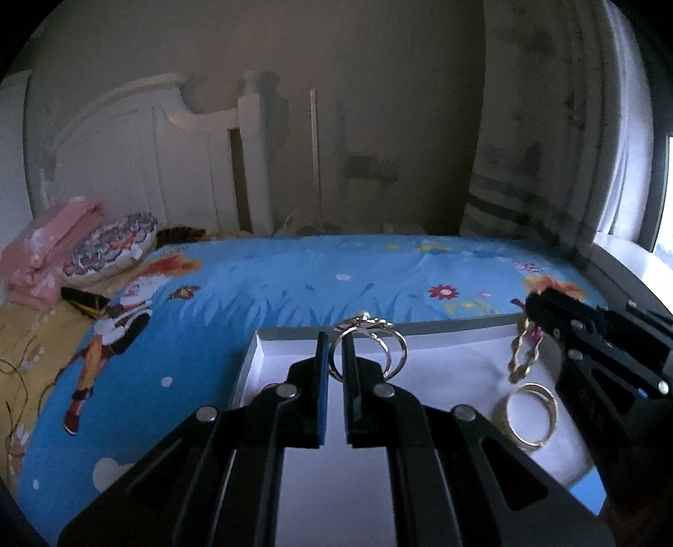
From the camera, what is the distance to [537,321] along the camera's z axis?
12.2cm

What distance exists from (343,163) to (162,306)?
71.2 centimetres

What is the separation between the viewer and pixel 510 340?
0.218m

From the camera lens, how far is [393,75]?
2.089 ft

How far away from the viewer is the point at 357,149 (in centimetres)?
77.9

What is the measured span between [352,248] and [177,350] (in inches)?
11.15

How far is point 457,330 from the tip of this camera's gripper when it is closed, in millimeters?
141

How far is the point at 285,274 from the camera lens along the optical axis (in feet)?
1.115

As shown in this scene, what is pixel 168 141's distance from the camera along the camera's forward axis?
70.3 centimetres

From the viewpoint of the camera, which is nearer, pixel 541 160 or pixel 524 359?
pixel 524 359

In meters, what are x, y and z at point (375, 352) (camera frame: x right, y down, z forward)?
(0.035, 0.066, 0.220)

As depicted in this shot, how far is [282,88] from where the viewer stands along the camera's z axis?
66.6cm

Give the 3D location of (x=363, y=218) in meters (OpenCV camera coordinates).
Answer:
(0.098, -0.207, 0.898)

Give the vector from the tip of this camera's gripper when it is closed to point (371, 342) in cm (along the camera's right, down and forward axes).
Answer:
(3.1, 2.1, 8.7)

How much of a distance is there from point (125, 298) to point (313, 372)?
1.142ft

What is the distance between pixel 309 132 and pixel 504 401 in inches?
33.34

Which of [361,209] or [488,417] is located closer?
[488,417]

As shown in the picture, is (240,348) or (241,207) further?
(241,207)

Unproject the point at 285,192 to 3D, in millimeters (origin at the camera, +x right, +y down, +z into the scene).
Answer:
(-172, -288, 844)

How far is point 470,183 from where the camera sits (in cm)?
62.9

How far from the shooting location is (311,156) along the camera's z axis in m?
0.788

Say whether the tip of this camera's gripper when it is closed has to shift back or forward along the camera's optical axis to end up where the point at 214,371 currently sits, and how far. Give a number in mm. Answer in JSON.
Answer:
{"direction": "forward", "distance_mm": 75}

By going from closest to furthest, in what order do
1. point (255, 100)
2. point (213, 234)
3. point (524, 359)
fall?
point (524, 359) → point (255, 100) → point (213, 234)

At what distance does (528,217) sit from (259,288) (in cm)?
65.6

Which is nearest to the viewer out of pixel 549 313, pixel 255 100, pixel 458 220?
pixel 549 313

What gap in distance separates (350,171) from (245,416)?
2.789 ft

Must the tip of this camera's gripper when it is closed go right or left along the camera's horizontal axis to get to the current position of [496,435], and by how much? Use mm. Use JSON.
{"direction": "right", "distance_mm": 46}
